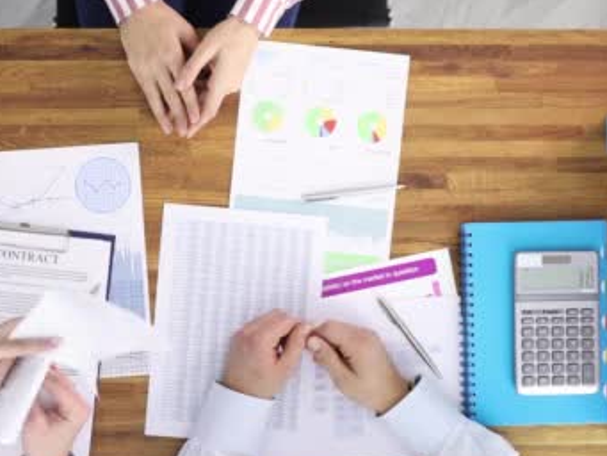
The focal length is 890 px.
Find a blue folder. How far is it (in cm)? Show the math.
Location: (501, 323)
Endpoints: (520, 221), (526, 424)
Size in pixels = sqrt((526 - 520)**2 + (424 - 221)**2) = 203 px
True size ~ 25.7 cm
Distance = focal length * true size / size in pixels = 890 * 25.7 / 203 = 112.7 cm
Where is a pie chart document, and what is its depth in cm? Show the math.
Location: (323, 143)
Endpoints: (301, 45), (353, 266)
Size in pixels = sqrt((353 - 301)**2 + (266 - 45)**2) = 227 px
True size ~ 28.9 cm
Distance = focal length * true size / size in pixels = 890 * 28.9 / 227 = 113.3 cm
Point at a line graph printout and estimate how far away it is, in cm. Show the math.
Location: (77, 207)
Endpoints: (24, 150), (150, 319)
Size in pixels = sqrt((150 - 24)**2 + (319 - 150)**2) = 211 px
True size ~ 26.8 cm
Distance = focal length * true size / size in pixels = 890 * 26.8 / 211 = 113.0 cm
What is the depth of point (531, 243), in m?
1.131
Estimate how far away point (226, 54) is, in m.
1.095
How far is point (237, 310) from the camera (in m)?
1.141
